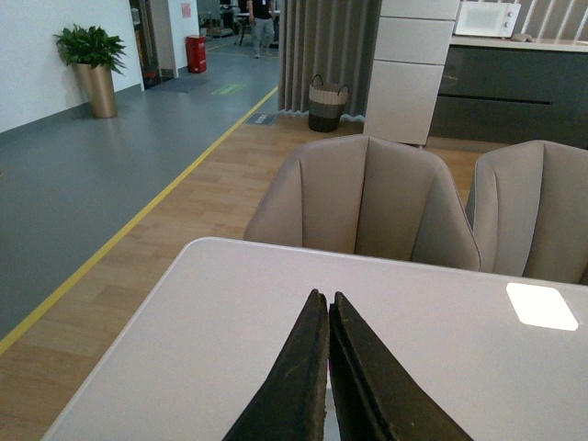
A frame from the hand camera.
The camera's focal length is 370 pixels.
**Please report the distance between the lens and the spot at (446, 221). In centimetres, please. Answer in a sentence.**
The estimated depth of the spot at (446, 221) from the camera is 73.2 cm.

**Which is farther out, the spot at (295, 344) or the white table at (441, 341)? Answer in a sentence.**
Between the spot at (295, 344) and the white table at (441, 341), the object deeper in the scene is the white table at (441, 341).

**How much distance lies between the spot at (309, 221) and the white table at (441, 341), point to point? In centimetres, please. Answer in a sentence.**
The Euclidean distance from the spot at (309, 221) to the white table at (441, 341) measures 37.5 cm.

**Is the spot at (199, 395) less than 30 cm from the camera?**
No

